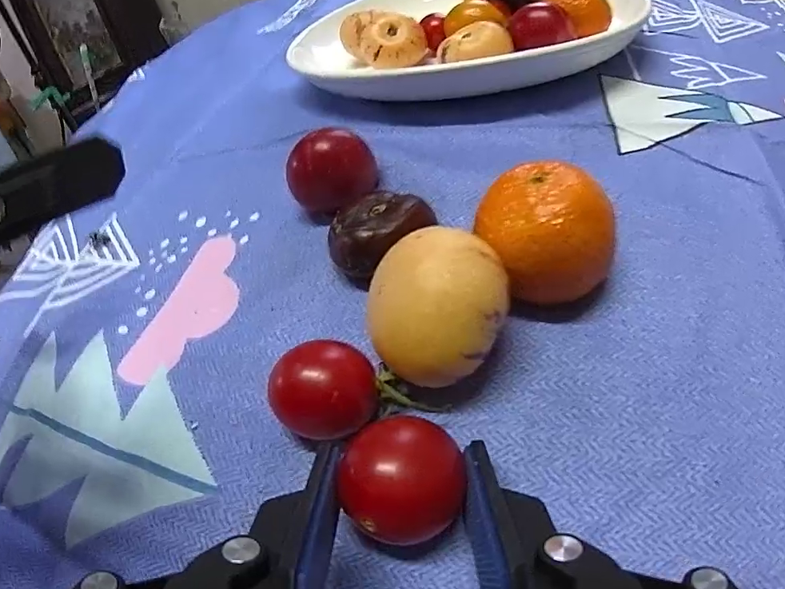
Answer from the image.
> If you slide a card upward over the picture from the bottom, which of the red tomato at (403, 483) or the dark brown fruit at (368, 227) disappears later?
The dark brown fruit.
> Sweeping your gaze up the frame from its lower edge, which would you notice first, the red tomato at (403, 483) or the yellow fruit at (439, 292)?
The red tomato.
